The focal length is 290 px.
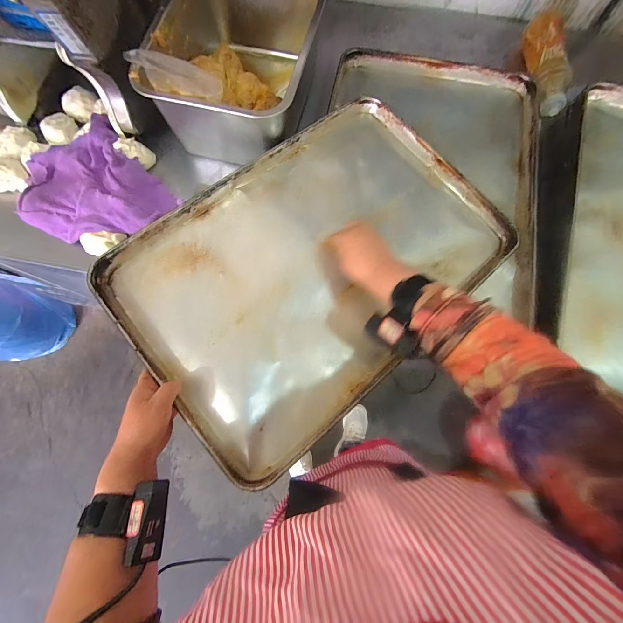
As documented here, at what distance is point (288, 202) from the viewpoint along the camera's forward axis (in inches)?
19.73

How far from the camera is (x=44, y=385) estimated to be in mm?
1280

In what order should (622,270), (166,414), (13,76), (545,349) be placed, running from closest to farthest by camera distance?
(545,349) → (166,414) → (622,270) → (13,76)

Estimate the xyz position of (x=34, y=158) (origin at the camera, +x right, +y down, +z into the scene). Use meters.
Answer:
(-0.530, -0.292, 0.553)

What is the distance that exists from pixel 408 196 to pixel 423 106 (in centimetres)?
25.5

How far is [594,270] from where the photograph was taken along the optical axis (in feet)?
1.58

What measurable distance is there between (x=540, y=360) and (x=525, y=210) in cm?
39.9

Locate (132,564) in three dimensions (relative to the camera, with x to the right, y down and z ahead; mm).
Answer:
(-169, 240, 273)

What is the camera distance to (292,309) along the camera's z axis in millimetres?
456

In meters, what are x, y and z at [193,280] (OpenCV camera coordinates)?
(-0.186, -0.049, 0.454)

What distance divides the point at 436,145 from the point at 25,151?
33.08 inches

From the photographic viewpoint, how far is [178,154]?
1.971ft

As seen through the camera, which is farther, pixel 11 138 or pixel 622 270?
pixel 11 138

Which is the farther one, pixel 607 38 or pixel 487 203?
pixel 607 38

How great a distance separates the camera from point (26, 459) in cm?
118.2

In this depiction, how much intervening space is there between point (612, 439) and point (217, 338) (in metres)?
0.42

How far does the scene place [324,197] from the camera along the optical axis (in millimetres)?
513

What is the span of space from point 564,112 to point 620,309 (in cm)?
42.4

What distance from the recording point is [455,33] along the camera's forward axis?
0.69 meters

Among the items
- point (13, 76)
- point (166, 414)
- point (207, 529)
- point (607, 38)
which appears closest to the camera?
point (166, 414)

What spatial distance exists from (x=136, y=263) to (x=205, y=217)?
0.432ft

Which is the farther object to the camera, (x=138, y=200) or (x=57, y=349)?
(x=57, y=349)

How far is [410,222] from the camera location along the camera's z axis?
516 millimetres
